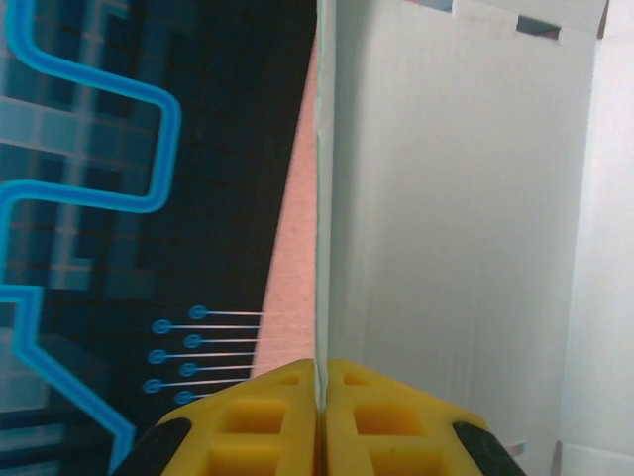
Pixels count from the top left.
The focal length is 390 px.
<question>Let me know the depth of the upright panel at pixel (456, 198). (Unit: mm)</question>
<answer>146</answer>
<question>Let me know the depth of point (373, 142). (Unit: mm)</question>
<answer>144</answer>
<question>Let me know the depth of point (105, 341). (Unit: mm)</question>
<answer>419</answer>
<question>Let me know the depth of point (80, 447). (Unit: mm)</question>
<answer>427</answer>
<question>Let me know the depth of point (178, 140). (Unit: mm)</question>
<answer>418</answer>
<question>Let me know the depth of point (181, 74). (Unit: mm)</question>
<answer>408</answer>
